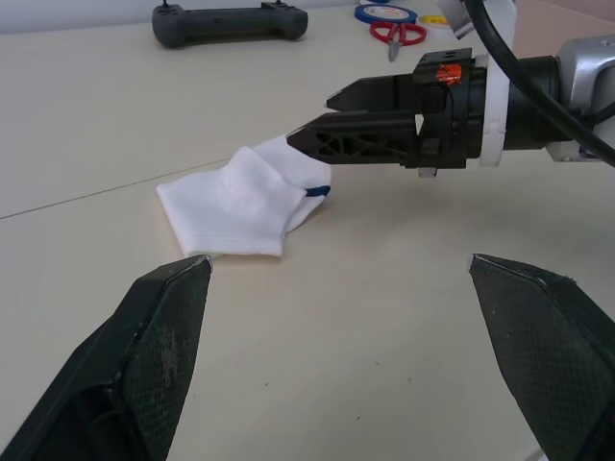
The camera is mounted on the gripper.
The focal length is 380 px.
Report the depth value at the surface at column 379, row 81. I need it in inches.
Roughly 8.9 in from the viewpoint.
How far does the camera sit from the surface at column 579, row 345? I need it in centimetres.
6.3 cm or so.
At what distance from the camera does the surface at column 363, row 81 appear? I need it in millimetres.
It's 235 mm away.
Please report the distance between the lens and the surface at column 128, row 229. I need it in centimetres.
25.4 cm, roughly.
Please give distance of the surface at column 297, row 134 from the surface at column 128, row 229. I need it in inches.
Best guess: 5.2 in.
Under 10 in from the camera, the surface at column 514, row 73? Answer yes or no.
yes
